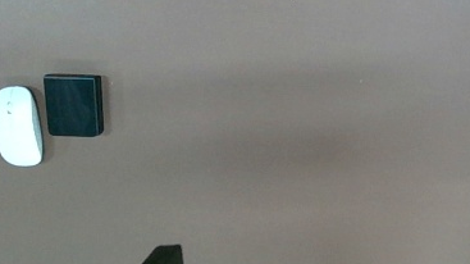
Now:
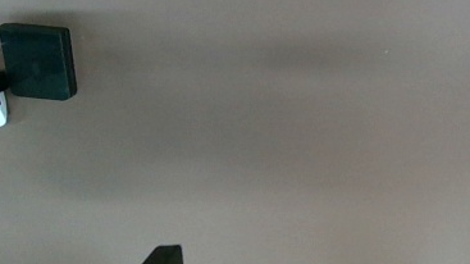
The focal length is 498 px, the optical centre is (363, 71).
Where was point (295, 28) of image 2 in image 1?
[286, 65]
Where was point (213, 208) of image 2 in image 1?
[217, 232]
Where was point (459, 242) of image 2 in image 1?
[437, 252]
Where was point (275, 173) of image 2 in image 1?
[272, 195]
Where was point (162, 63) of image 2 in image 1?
[176, 101]
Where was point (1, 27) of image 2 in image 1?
[46, 76]
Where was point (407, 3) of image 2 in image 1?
[375, 39]
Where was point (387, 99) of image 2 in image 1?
[364, 121]
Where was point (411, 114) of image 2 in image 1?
[385, 133]
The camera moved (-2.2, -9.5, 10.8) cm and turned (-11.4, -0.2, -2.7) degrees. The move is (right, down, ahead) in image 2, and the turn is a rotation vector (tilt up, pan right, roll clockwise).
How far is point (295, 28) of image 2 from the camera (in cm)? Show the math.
In image 1: (286, 65)
Lens distortion: small
With the camera's turn undone = (286, 65) rotated by (11.4, 0.2, 2.7) degrees = (289, -39)
Disparity in y = -39 − 28 = -67 px
Pixels from centre = -39 − 71 = -110 px
Depth = (focal length × move down − pixels from centre × move ahead) ÷ disparity = (498 × (-9.5) − (-110) × 10.8) ÷ (-67) = (-4731 − (-1188)) ÷ (-67) = -3543 ÷ (-67) = 52.9 cm
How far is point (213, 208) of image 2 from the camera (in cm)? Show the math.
In image 1: (217, 232)
Lens distortion: small
With the camera's turn undone = (217, 232) rotated by (11.4, 0.2, 2.7) degrees = (220, 121)
Disparity in y = 121 − 208 = -87 px
Pixels from centre = 121 − 71 = 50 px
Depth = (focal length × move down − pixels from centre × move ahead) ÷ disparity = (498 × (-9.5) − 50 × 10.8) ÷ (-87) = (-4731 − 540) ÷ (-87) = -5271 ÷ (-87) = 60.6 cm
